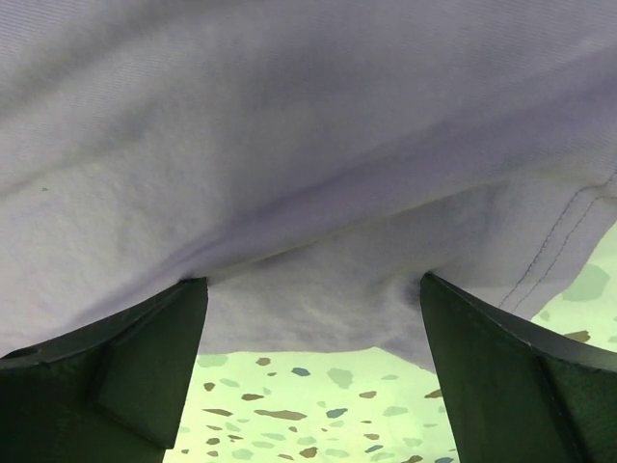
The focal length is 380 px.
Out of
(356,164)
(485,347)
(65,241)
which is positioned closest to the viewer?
(485,347)

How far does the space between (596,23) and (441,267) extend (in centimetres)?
8.4

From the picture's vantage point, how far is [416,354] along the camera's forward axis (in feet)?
0.595

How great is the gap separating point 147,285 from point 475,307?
0.407 ft

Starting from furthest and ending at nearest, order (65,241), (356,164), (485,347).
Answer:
(65,241) > (356,164) > (485,347)

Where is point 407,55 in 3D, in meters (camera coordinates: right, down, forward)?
(0.023, -0.046, 0.096)

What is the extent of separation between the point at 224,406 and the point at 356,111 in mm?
195

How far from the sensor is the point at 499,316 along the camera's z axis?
3.90 inches

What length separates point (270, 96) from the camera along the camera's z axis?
105 millimetres

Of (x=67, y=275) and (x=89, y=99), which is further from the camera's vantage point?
(x=67, y=275)

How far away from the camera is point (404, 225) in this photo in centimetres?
13.1

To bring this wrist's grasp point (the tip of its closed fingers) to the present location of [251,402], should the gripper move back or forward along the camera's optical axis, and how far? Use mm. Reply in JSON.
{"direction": "forward", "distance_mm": 74}

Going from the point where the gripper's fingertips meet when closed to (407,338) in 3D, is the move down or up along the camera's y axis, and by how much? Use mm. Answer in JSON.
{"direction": "down", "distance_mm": 28}

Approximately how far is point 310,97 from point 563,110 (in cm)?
6.9

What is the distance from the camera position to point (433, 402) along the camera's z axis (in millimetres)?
213

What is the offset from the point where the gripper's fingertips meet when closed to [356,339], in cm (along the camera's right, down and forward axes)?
(2.0, 2.8, 2.4)

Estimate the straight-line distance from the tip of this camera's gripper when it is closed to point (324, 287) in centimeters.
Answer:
0.5

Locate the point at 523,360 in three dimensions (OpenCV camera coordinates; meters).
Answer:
(0.042, 0.025, 0.076)

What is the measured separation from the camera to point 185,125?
11.2 centimetres

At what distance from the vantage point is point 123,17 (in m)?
0.092

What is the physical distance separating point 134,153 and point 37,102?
0.092 ft

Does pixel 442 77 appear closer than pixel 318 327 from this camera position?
Yes

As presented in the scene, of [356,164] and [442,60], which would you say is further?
[356,164]

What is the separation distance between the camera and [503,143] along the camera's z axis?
0.355 ft

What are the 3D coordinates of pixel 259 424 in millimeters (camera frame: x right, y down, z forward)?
(-36, 120, 242)

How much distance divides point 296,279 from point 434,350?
5.7 cm

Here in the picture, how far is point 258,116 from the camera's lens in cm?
10.9
